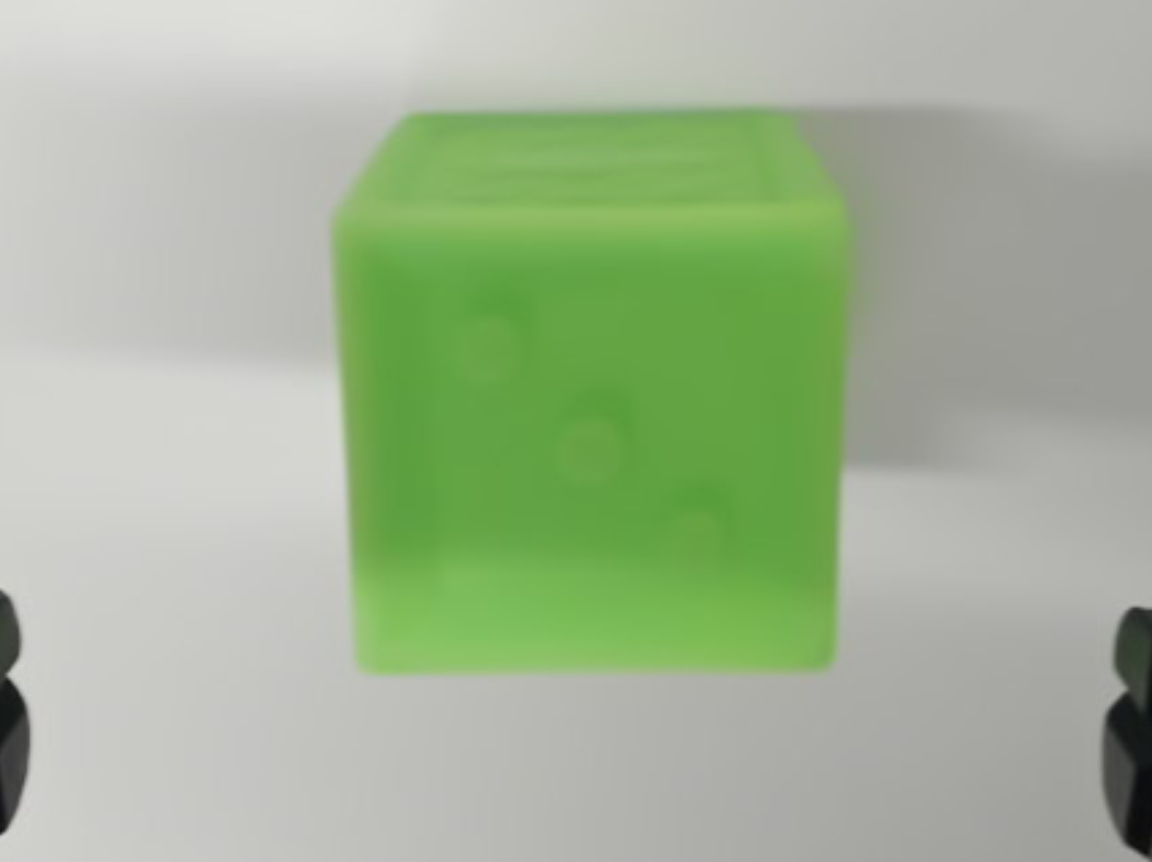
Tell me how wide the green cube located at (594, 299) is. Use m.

0.055 m

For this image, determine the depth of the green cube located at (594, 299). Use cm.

14.8 cm

